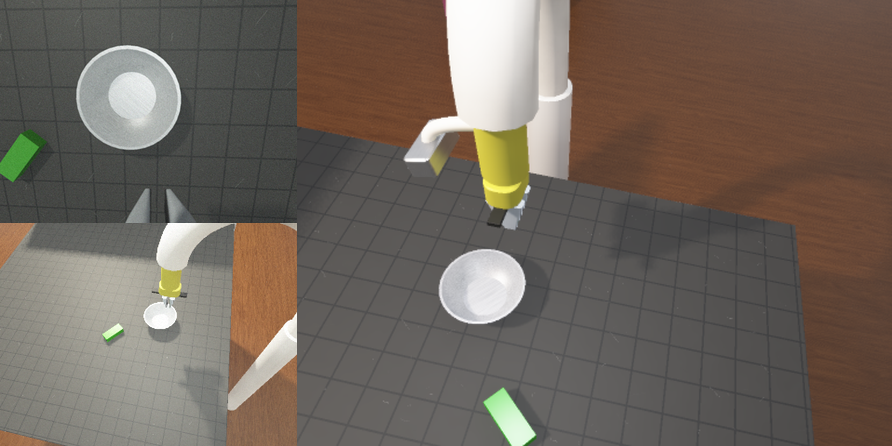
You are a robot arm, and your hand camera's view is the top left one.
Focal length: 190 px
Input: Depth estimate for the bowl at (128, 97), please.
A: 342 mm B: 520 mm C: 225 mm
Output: C
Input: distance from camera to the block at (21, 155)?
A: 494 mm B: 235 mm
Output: B
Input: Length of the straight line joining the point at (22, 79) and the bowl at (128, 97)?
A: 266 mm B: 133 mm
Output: B
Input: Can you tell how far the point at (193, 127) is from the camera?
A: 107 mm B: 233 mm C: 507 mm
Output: B
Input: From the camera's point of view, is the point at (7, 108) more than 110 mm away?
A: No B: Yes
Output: B
